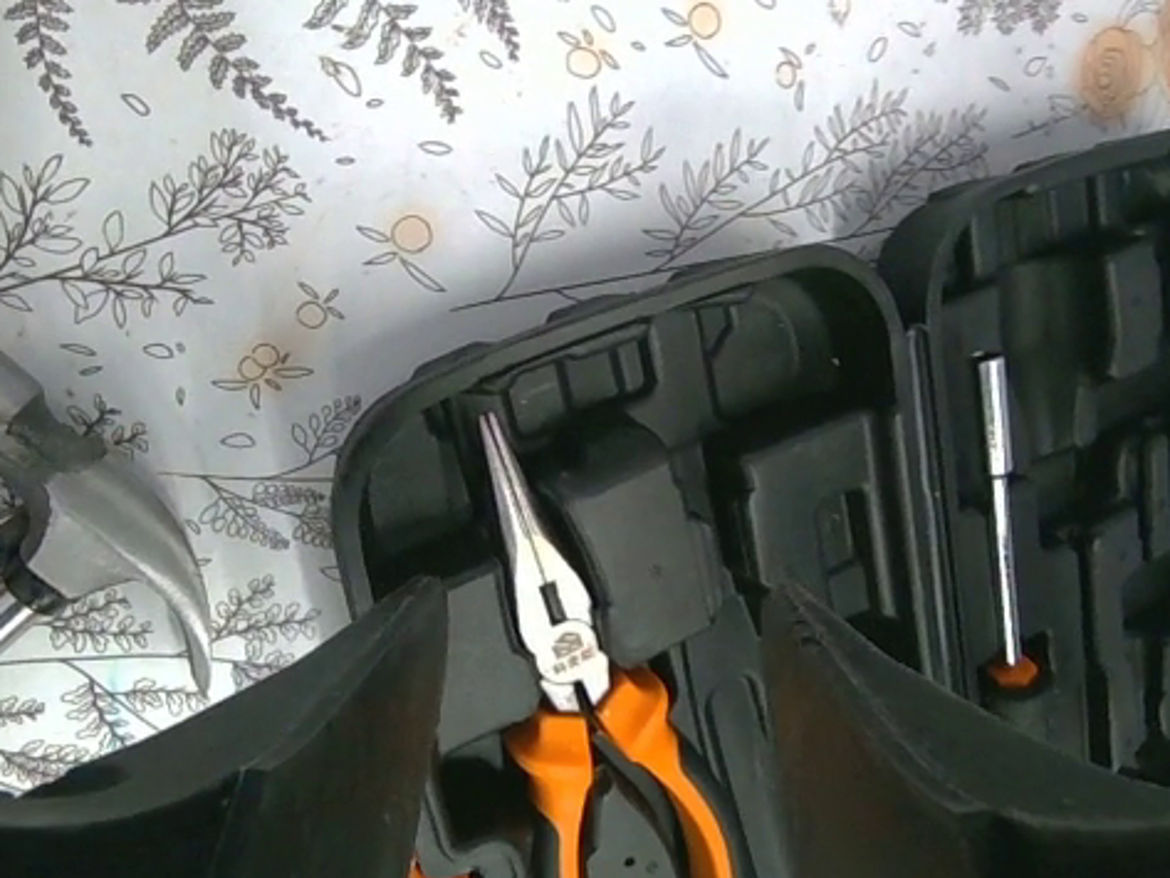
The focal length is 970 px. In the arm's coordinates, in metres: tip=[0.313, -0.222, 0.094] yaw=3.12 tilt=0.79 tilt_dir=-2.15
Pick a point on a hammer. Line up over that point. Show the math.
Hammer: at (100, 528)
Where the gripper would land: (453, 497)
Error right in the image ~ -0.068 m
Error up in the image ~ 0.003 m
Image right, in the arm's axes = (cos(yaw), sin(yaw)) = (cos(3.12), sin(3.12)) = (-1.000, 0.022)
Image up, in the arm's axes = (-sin(yaw), cos(yaw)) = (-0.022, -1.000)
Move = error right * image right + error up * image up = -0.068 * (-1.000, 0.022) + 0.003 * (-0.022, -1.000) = (0.068, -0.004) m
New position = tip + move = (0.313, -0.222) + (0.068, -0.004) = (0.381, -0.226) m
Length of the move = sqrt(0.068**2 + (-0.004)**2) = 0.068 m
Lined up before moving (within 0.02 m)? 0.068 >= 0.02, so no
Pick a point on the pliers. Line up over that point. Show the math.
Pliers: at (594, 698)
Where the gripper would land: (453, 497)
Error right in the image ~ 0.030 m
Error up in the image ~ -0.050 m
Image right, in the arm's axes = (cos(yaw), sin(yaw)) = (cos(3.12), sin(3.12)) = (-1.000, 0.022)
Image up, in the arm's axes = (-sin(yaw), cos(yaw)) = (-0.022, -1.000)
Move = error right * image right + error up * image up = 0.030 * (-1.000, 0.022) + (-0.050) * (-0.022, -1.000) = (-0.029, 0.051) m
New position = tip + move = (0.313, -0.222) + (-0.029, 0.051) = (0.284, -0.171) m
Length of the move = sqrt((-0.029)**2 + 0.051**2) = 0.059 m
Lined up before moving (within 0.02 m)? 0.059 >= 0.02, so no
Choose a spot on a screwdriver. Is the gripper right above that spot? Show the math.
Screwdriver: at (1010, 673)
Where the gripper would land: (453, 497)
Error right in the image ~ 0.170 m
Error up in the image ~ -0.071 m
Image right, in the arm's axes = (cos(yaw), sin(yaw)) = (cos(3.12), sin(3.12)) = (-1.000, 0.022)
Image up, in the arm's axes = (-sin(yaw), cos(yaw)) = (-0.022, -1.000)
Move = error right * image right + error up * image up = 0.170 * (-1.000, 0.022) + (-0.071) * (-0.022, -1.000) = (-0.168, 0.075) m
New position = tip + move = (0.313, -0.222) + (-0.168, 0.075) = (0.145, -0.147) m
Length of the move = sqrt((-0.168)**2 + 0.075**2) = 0.184 m
Lined up (within 0.02 m)? 0.184 >= 0.02, so no
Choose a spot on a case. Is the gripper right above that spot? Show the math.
Case: at (735, 429)
Where the gripper would land: (453, 497)
Error right in the image ~ 0.073 m
Error up in the image ~ 0.010 m
Image right, in the arm's axes = (cos(yaw), sin(yaw)) = (cos(3.12), sin(3.12)) = (-1.000, 0.022)
Image up, in the arm's axes = (-sin(yaw), cos(yaw)) = (-0.022, -1.000)
Move = error right * image right + error up * image up = 0.073 * (-1.000, 0.022) + 0.010 * (-0.022, -1.000) = (-0.073, -0.008) m
New position = tip + move = (0.313, -0.222) + (-0.073, -0.008) = (0.240, -0.230) m
Length of the move = sqrt((-0.073)**2 + (-0.008)**2) = 0.073 m
Lined up (within 0.02 m)? 0.073 >= 0.02, so no
